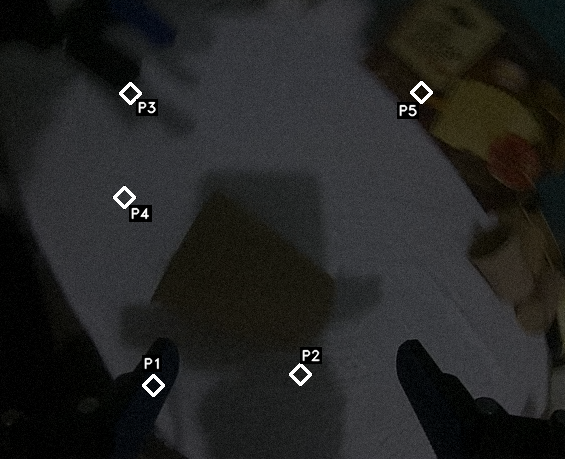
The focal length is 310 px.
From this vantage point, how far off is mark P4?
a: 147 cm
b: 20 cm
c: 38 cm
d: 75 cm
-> b: 20 cm
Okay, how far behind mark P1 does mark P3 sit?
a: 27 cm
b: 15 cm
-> b: 15 cm
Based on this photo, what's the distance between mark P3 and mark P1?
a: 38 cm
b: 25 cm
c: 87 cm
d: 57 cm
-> b: 25 cm
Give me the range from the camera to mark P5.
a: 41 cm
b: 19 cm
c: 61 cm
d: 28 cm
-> a: 41 cm
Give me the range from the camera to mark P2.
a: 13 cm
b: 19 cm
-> b: 19 cm
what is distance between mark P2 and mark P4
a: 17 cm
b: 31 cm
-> a: 17 cm
